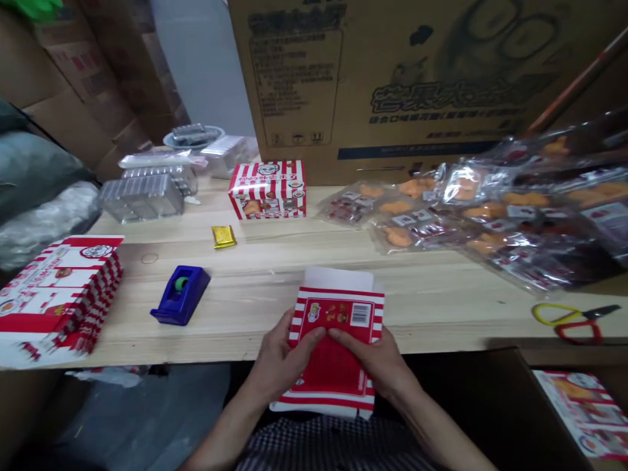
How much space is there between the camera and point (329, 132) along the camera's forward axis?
675 millimetres

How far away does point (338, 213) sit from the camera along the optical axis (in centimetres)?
71.5

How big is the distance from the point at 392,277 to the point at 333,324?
0.286 meters

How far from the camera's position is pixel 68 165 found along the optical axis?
766 millimetres

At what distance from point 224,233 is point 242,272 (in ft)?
0.563

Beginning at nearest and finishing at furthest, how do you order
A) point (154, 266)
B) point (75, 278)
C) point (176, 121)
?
point (75, 278)
point (154, 266)
point (176, 121)

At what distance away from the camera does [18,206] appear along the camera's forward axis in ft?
1.991

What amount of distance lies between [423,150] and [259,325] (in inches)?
29.72

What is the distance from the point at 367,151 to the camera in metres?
0.750

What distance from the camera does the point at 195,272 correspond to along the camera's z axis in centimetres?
47.7

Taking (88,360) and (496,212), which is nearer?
(88,360)

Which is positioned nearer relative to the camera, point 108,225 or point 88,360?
point 88,360

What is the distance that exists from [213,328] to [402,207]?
61.2 cm

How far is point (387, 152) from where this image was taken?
29.85 inches

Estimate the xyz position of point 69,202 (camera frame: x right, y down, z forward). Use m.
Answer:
(-0.902, -0.164, 0.766)

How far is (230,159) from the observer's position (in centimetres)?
85.3

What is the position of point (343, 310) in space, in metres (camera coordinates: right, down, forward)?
(0.040, 0.142, 0.338)

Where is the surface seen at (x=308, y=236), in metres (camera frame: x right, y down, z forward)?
(-0.019, 0.006, 0.662)

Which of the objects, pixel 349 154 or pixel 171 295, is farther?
pixel 349 154

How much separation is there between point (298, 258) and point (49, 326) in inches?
18.97

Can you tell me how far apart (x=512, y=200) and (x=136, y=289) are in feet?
3.079

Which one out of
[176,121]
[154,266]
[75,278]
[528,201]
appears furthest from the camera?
[176,121]

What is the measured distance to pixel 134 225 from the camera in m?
0.668
